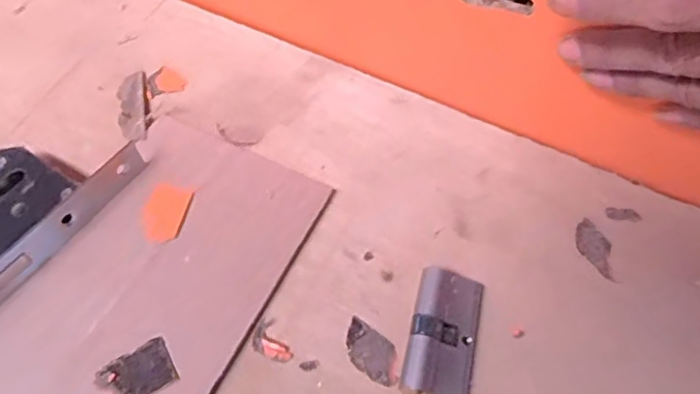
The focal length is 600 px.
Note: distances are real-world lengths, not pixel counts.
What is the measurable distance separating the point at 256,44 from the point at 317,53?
0.041 meters

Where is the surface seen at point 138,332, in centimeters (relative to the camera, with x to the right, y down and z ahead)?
(-9.8, 6.1, 30.1)

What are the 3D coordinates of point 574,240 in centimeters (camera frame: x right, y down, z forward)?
(12.5, 2.3, 33.3)

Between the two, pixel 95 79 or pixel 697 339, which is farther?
pixel 95 79

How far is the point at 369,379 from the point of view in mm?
297

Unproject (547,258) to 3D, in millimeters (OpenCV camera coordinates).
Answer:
(108, 32, 329)

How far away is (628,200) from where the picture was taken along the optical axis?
1.124 feet

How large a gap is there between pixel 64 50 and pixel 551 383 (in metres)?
0.349

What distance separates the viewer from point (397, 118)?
14.66 inches

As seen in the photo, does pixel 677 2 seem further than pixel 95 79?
No

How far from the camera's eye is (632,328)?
31.2 centimetres

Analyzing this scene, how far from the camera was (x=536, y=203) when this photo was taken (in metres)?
0.343

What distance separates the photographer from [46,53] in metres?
0.392

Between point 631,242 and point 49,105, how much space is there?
0.350 m

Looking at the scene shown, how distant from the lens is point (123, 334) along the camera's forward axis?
0.986 feet

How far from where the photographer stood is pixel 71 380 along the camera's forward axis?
290mm

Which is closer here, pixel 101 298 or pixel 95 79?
pixel 101 298

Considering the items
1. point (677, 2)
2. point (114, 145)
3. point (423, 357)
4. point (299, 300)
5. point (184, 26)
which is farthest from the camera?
point (184, 26)

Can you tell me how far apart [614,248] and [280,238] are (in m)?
0.182

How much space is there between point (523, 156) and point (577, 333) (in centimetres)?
10.5

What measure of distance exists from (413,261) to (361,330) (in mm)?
45

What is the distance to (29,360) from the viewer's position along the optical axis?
0.293m

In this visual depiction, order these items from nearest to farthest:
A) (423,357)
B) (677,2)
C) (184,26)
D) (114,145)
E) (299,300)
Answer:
(677,2) → (423,357) → (299,300) → (114,145) → (184,26)
